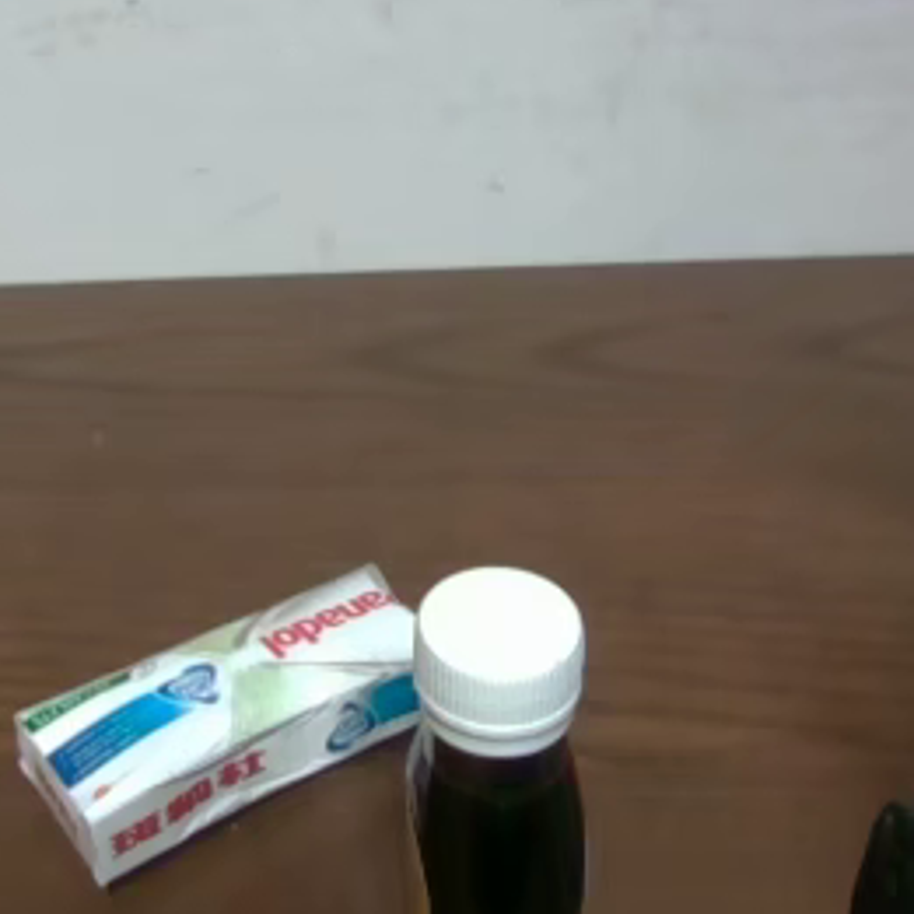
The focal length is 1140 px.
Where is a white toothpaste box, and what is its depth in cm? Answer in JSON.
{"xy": [176, 740], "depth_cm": 28.8}
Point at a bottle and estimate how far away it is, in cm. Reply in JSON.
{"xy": [495, 807], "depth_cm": 20.0}
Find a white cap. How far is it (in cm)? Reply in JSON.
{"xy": [502, 625], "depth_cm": 19.7}
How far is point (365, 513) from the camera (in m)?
0.428
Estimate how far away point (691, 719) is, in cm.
32.5
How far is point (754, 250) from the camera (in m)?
0.594
